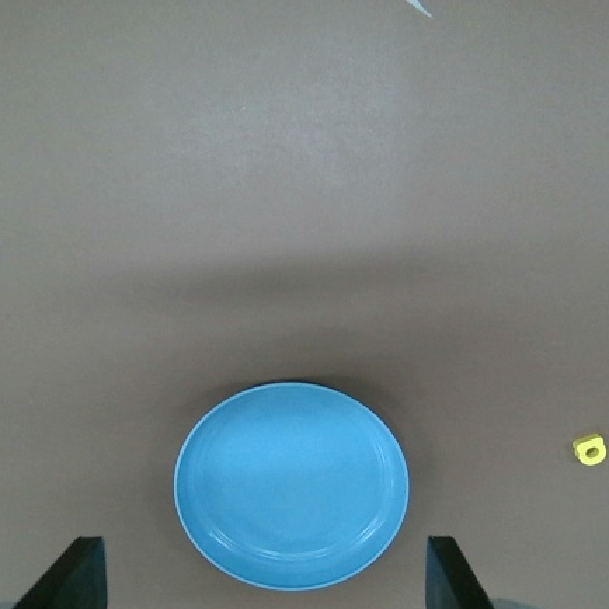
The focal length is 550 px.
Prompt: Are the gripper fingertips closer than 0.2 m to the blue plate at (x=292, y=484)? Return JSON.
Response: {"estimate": false}

